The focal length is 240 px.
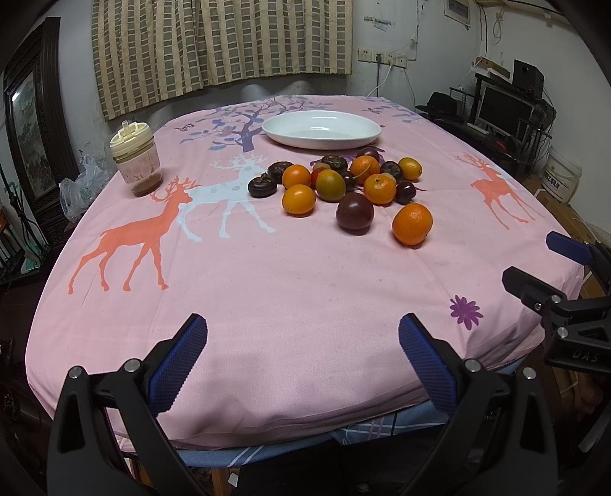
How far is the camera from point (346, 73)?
97.1 cm

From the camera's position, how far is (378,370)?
143 millimetres

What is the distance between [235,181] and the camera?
346 millimetres

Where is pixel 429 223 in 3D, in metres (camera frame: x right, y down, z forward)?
(0.131, -0.028, 0.216)

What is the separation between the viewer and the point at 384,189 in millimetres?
275

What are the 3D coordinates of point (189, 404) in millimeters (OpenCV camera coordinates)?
(-80, 109, 127)

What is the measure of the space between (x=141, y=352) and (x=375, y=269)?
0.741 feet

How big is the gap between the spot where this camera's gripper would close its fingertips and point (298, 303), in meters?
0.059

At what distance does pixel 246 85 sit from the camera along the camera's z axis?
1038 millimetres

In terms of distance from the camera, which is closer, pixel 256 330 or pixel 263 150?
pixel 256 330

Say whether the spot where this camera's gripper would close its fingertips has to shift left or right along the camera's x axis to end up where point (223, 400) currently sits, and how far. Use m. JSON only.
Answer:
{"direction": "left", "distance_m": 0.054}

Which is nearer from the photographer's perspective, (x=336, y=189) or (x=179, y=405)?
(x=179, y=405)

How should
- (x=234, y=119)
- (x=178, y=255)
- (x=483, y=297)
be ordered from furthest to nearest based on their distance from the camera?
(x=234, y=119), (x=178, y=255), (x=483, y=297)

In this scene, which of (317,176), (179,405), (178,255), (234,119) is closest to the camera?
(179,405)

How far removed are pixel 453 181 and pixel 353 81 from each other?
1.191 metres

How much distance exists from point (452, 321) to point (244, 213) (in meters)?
0.255

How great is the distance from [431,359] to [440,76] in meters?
1.838

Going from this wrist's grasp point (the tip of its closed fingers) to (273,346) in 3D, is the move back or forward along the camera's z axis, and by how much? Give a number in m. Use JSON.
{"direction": "forward", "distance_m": 0.032}

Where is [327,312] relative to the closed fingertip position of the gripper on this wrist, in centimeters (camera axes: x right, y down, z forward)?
(2.0, 1.3, 5.0)

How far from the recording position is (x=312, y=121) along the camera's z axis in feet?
1.748

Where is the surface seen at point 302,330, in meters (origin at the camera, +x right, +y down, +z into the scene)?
(0.000, 0.060, 0.171)

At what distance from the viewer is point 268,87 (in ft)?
3.519

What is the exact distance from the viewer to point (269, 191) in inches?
12.02

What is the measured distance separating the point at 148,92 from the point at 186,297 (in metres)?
1.349

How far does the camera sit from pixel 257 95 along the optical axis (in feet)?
3.598

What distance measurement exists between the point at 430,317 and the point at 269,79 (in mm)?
1368

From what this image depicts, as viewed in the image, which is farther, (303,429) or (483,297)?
(483,297)
